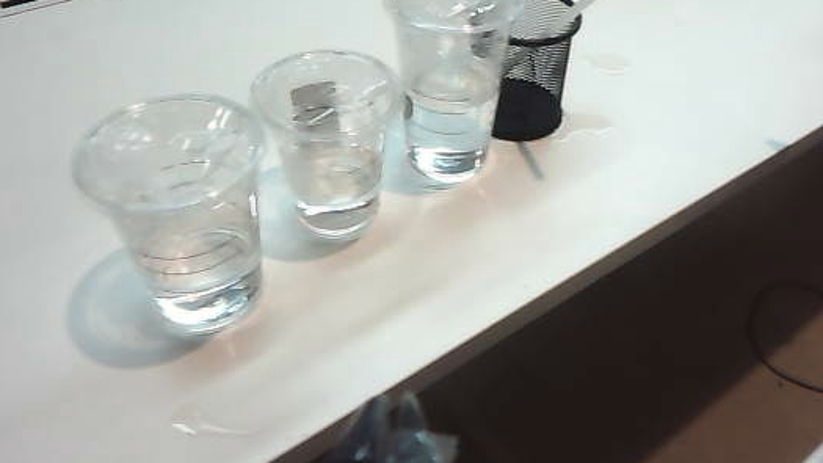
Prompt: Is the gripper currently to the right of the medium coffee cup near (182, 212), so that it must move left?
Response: yes

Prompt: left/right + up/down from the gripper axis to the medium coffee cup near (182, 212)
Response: left by 0.132 meters, down by 0.124 meters

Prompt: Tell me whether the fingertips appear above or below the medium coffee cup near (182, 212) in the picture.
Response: below

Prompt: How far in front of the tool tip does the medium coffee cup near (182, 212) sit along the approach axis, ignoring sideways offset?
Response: 0.228 meters

